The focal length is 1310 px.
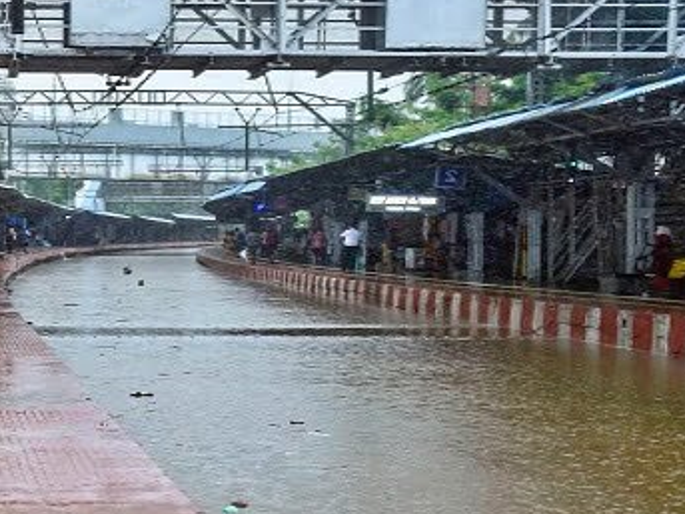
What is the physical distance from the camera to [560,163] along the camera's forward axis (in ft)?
85.3

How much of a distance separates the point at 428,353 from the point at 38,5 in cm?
1041

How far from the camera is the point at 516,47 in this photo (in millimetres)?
20647

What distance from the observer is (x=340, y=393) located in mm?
11062

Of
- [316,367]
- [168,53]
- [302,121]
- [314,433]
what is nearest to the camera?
[314,433]

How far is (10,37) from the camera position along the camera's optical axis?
20.2 m

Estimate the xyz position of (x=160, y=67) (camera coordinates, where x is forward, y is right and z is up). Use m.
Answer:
(21.06, -2.93, 3.06)

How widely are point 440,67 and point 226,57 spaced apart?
3375 mm

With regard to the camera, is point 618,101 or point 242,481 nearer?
point 242,481

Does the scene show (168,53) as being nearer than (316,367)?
No

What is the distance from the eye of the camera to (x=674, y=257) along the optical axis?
24.6 metres

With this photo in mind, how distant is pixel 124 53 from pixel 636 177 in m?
8.78

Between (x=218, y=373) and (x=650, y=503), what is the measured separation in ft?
20.9

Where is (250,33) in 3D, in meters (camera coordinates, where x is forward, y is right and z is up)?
(20.94, -1.47, 3.57)

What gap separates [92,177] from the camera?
214 ft

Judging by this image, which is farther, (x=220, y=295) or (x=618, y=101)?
(x=220, y=295)

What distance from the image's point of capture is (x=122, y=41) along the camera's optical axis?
19.9m

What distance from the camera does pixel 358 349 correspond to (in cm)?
1547

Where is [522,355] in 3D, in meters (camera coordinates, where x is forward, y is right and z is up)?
(15.23, 2.05, -1.12)

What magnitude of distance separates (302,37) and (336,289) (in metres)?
9.48

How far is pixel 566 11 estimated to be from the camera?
22501mm

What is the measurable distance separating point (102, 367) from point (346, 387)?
2.77 meters

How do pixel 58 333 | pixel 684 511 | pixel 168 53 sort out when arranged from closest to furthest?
pixel 684 511 < pixel 58 333 < pixel 168 53
